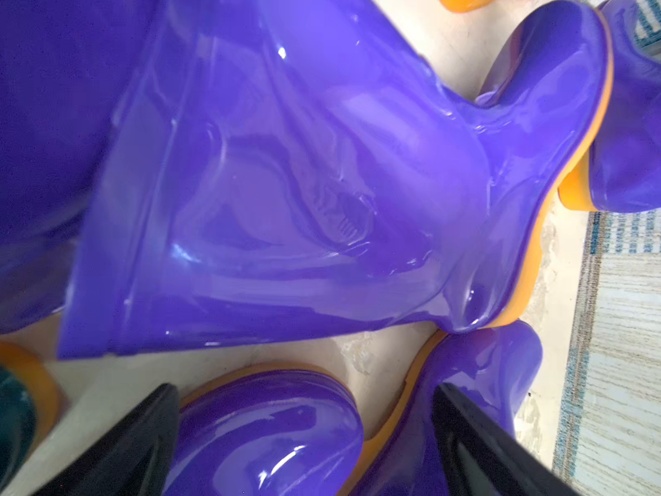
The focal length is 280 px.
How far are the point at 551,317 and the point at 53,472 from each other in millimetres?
459

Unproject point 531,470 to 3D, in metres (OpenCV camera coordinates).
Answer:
(0.043, 0.045, 0.065)

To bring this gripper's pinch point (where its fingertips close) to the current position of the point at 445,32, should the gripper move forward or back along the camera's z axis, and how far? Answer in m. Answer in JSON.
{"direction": "forward", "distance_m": 0.156}

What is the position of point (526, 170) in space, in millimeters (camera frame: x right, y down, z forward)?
(118, -44, 181)

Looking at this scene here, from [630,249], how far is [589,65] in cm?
36.4

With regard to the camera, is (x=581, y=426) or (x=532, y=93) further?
(x=581, y=426)

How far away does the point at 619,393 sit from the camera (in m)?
0.40

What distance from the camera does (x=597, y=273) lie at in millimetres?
452

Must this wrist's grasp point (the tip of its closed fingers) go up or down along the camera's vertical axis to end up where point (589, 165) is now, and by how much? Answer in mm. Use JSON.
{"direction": "up", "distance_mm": 134}

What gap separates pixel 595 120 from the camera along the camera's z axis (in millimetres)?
198

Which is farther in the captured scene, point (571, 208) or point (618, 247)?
point (618, 247)

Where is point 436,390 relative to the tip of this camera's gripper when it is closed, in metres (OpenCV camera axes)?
(0.044, -0.004, 0.004)

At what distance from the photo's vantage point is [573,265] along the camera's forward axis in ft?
1.25

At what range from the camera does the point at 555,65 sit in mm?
191

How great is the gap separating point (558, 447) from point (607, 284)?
0.23 metres

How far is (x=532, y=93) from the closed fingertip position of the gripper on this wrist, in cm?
21.4

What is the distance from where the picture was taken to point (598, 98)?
0.20 meters

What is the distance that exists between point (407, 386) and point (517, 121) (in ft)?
0.61

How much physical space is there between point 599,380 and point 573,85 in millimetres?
409

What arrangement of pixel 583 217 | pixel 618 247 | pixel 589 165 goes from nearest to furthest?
pixel 589 165
pixel 583 217
pixel 618 247

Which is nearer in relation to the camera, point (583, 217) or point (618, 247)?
point (583, 217)

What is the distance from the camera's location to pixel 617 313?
423 millimetres

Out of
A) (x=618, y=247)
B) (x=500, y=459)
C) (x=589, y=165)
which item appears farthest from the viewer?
(x=618, y=247)

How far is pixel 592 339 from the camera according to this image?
0.44 m

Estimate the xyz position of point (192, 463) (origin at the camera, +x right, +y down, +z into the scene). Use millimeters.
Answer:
(-62, 90, 120)

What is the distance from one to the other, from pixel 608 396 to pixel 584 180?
276mm

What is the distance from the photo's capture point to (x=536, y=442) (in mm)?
353
